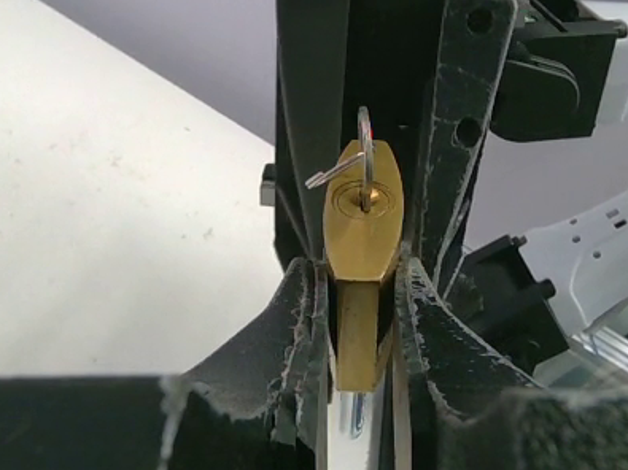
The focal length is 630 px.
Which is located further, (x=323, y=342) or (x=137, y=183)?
(x=137, y=183)

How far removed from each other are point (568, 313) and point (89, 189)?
0.349 metres

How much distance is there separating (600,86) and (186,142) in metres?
0.403

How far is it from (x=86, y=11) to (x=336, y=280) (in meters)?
0.655

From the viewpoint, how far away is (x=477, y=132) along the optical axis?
0.182 metres

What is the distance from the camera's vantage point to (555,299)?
39.2 centimetres

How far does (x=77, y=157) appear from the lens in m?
0.492

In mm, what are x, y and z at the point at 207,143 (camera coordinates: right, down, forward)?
(-102, -89, 611)

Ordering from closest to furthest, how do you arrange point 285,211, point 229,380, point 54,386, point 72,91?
point 54,386, point 229,380, point 285,211, point 72,91

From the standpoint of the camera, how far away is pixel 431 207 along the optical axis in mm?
180

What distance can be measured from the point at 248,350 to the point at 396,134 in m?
0.118

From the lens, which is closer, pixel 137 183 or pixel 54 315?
pixel 54 315

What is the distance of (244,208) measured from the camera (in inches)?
22.20

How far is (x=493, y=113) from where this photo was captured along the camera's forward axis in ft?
0.890

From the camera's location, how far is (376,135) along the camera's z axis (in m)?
0.194

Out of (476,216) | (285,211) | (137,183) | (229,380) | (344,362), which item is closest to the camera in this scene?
(229,380)

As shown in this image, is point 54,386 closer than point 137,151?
Yes

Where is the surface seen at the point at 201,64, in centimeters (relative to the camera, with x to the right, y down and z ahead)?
(-12.4, -19.0, 69.3)

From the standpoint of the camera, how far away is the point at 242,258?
51.1 cm

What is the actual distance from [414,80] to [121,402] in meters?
0.165

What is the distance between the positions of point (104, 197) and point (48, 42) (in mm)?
213

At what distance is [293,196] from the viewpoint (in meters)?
0.213

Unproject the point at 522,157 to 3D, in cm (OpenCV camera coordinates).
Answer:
(24.1, -8.9, 70.1)
